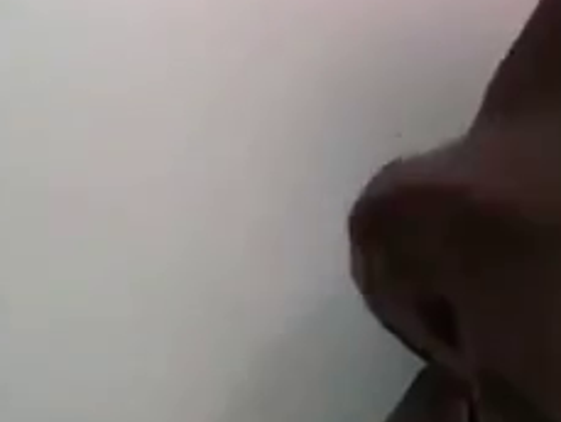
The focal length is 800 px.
In this image, the depth of the surface at <209, 295> is roughly 14.9 cm.
Relative to the camera, the surface at <407, 94> sits at a depth of 19.9 cm.
The camera is separated from the surface at <1, 82> by 17.1 cm.
